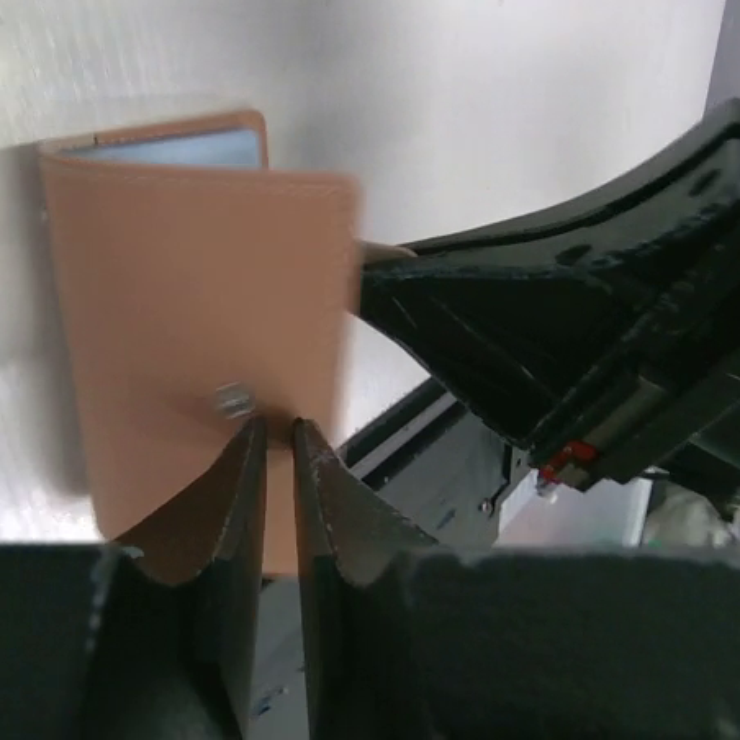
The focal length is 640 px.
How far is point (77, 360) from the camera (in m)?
0.164
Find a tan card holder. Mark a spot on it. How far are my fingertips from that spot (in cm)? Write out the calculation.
Where the fingertips would meet: at (278, 431), depth ~ 14.9 cm
Tan card holder: at (207, 264), depth ~ 14.4 cm
Ahead = object depth - fingertip depth = 14.4 - 14.9 = -0.5 cm
Right of the fingertips ~ -1.6 cm
Down from the fingertips ~ -3.8 cm
Total distance = sqrt(ahead**2 + right**2 + down**2) = sqrt((-0.5)**2 + (-1.6)**2 + (-3.8)**2) = 4.2 cm
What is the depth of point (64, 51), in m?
0.153
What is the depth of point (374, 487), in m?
0.308
